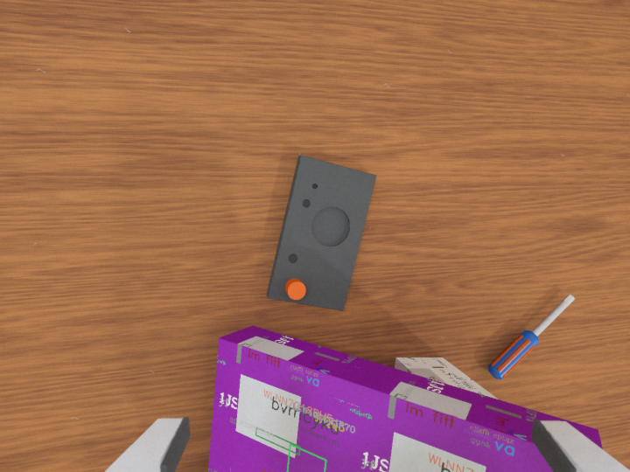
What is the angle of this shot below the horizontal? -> 74 degrees
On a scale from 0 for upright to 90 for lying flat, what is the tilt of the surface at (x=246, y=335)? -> 0 degrees
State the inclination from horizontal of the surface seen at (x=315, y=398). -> 43 degrees
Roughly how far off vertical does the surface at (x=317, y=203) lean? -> 90 degrees
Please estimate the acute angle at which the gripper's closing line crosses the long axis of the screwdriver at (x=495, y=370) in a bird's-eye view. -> 40 degrees
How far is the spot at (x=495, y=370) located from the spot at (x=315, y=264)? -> 22 cm
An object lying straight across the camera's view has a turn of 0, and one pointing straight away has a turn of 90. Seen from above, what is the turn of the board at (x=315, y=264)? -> 76 degrees
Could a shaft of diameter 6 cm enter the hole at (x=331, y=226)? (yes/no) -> No
